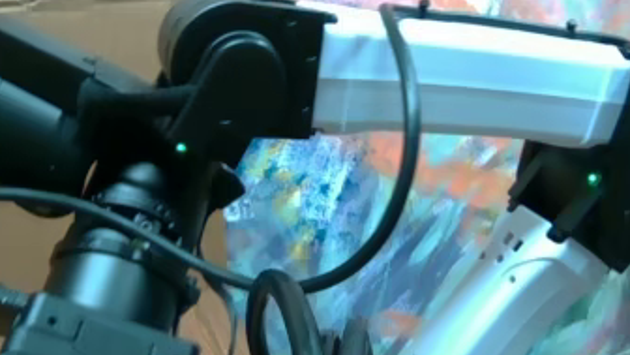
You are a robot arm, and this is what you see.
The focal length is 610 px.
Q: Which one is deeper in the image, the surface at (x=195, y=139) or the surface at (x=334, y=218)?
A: The surface at (x=334, y=218).
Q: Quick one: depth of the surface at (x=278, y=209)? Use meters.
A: 0.98 m.
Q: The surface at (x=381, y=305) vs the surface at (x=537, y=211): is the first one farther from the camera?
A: Yes.
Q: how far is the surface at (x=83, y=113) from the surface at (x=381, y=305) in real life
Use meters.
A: 0.93 m.
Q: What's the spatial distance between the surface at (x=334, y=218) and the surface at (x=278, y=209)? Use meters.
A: 0.10 m.
